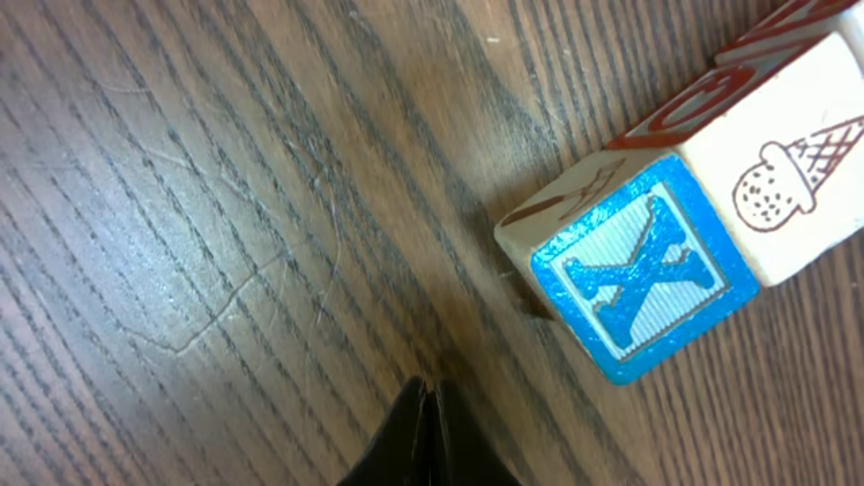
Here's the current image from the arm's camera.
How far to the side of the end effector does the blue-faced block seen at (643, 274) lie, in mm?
36 millimetres to the right.

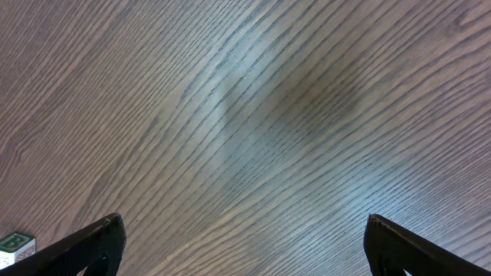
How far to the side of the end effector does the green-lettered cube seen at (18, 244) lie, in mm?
275 millimetres to the left.

